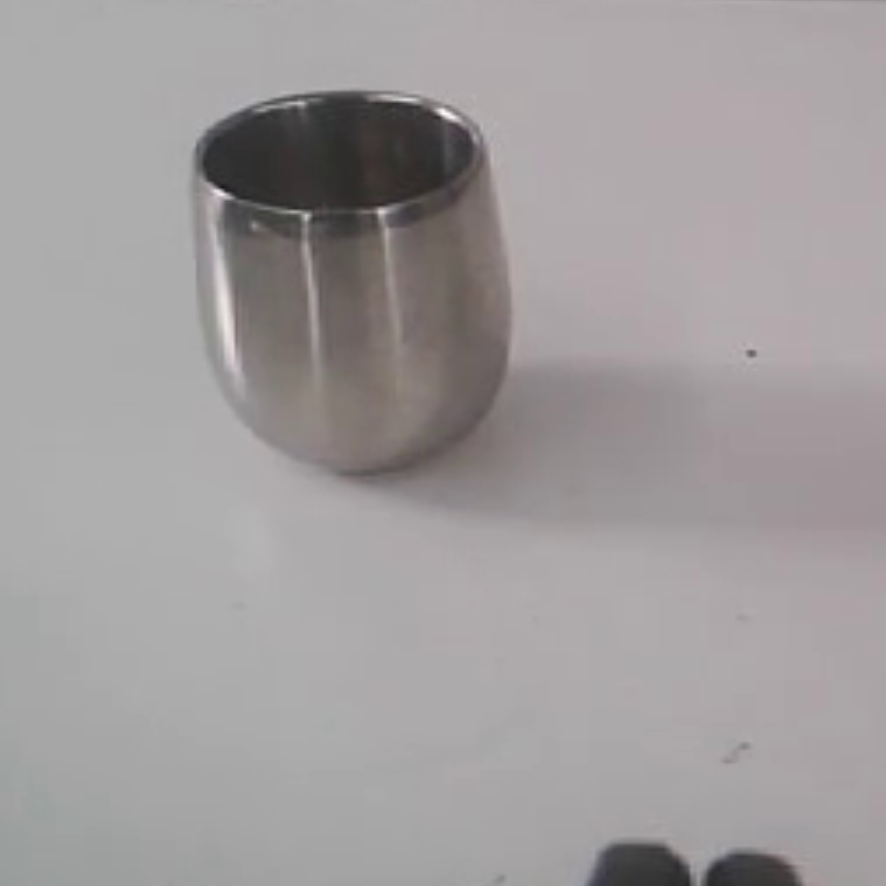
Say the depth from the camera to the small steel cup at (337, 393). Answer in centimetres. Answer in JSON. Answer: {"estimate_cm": 40.9}
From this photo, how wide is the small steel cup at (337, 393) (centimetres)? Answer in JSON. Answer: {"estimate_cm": 7.2}
